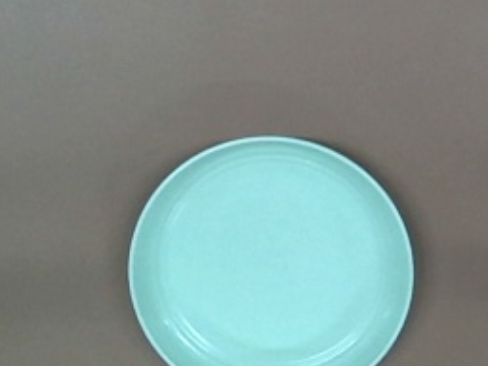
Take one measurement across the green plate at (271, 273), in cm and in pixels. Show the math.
True span ~ 19.9 cm
Edge pixels: (128, 271), (414, 271)
Apparent span = 414 - 128 = 286 px
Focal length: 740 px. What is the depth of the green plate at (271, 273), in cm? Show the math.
Distance = focal length * true span / apparent span = 740 * 19.9 / 286 = 51.5 cm
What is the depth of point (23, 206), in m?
0.530
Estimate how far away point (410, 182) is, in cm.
52.5
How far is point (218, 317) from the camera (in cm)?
54.1
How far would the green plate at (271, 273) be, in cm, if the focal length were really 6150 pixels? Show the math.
Distance = focal length * true span / apparent span = 6150 * 19.9 / 286 = 427.9 cm
